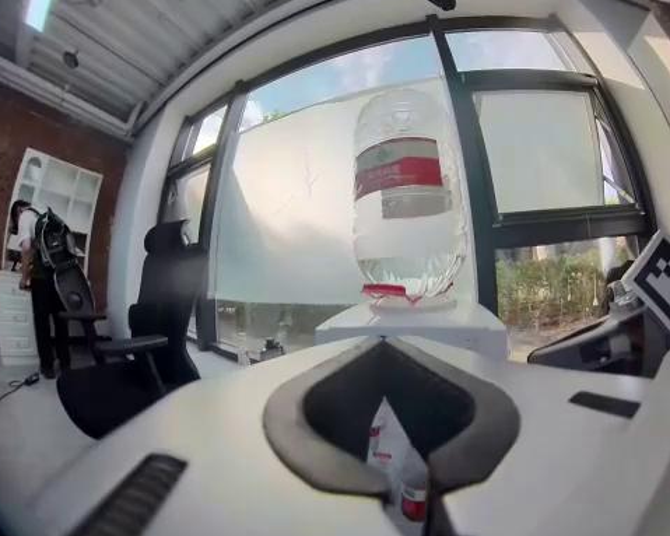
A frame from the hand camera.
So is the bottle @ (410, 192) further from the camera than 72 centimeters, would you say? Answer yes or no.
No
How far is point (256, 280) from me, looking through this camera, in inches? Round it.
50 inches
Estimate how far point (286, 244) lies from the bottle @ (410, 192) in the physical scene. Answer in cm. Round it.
94 centimeters
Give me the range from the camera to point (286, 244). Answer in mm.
1178 millimeters
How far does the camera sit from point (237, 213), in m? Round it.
1.39 meters
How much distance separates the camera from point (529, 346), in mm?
674 millimeters
